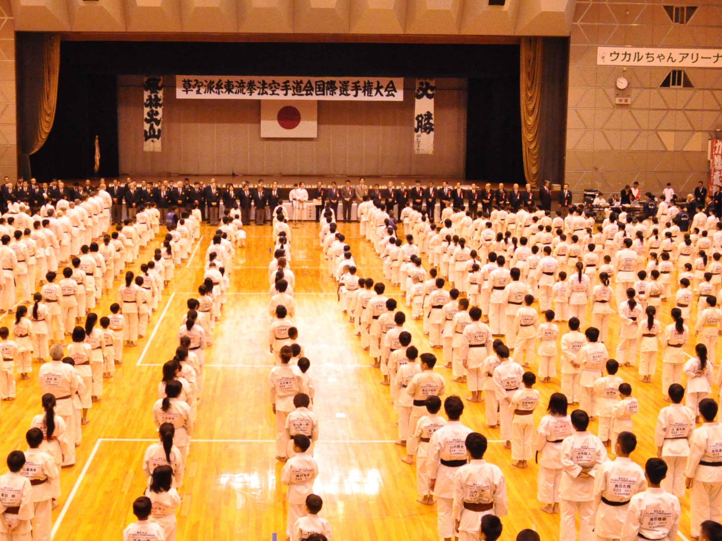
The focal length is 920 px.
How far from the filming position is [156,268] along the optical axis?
19719 millimetres

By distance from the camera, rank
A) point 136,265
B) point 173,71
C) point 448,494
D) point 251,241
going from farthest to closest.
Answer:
point 173,71 → point 251,241 → point 136,265 → point 448,494

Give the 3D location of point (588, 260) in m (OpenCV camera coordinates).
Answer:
(5.29, -0.25, 22.25)

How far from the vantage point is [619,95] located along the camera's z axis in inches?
1341

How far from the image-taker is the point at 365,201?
96.1ft

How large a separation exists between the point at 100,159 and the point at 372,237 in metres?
16.1

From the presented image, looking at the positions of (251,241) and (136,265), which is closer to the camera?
(136,265)

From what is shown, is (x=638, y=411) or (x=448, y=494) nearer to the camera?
(x=448, y=494)

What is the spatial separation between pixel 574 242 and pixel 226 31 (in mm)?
15326

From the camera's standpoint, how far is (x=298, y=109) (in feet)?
129

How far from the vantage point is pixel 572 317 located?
15.1 metres

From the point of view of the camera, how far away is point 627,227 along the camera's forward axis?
23.6m

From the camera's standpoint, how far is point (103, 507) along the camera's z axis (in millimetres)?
9926

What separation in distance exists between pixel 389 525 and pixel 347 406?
3.67 metres

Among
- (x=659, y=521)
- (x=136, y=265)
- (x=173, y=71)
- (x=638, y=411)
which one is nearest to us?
(x=659, y=521)

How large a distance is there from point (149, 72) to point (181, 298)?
17539mm

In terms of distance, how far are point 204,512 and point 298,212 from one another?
22.0 metres

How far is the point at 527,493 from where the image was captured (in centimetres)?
1077

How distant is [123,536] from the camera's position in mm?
8361

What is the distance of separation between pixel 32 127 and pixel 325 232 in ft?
49.8

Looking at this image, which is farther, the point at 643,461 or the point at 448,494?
the point at 643,461

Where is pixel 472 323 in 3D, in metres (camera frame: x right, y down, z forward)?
(1.56, 0.74, 13.31)

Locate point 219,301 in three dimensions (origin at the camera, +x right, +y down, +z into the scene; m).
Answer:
(-2.78, 0.61, 18.03)
